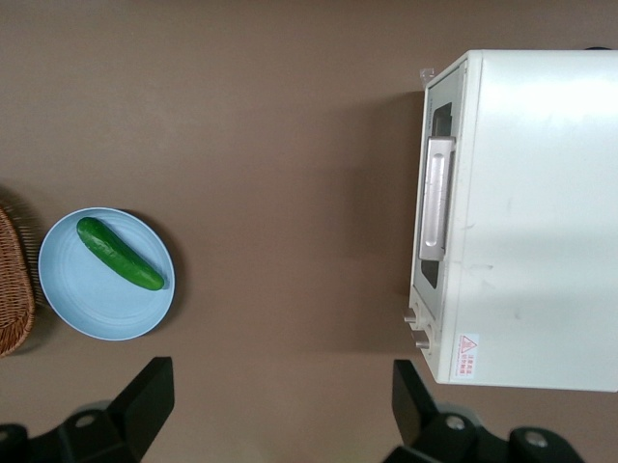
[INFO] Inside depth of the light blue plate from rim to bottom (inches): 0.5 inches
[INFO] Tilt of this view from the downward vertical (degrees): 11 deg
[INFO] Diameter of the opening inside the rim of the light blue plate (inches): 8.3 inches
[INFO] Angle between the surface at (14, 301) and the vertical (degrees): 86 deg
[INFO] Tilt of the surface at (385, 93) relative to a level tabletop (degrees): 0 deg
